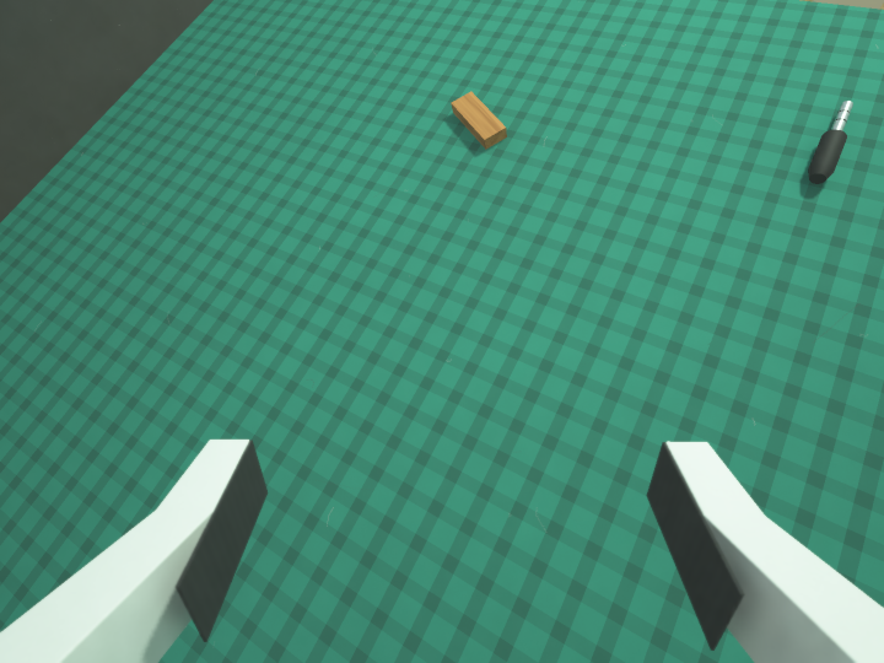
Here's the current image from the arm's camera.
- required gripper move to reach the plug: 9 inches to the right, 1 inch up and 9 inches forward
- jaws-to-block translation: 1 inch to the right, 1 inch up and 12 inches forward
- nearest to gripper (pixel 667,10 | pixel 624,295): Pixel 624,295
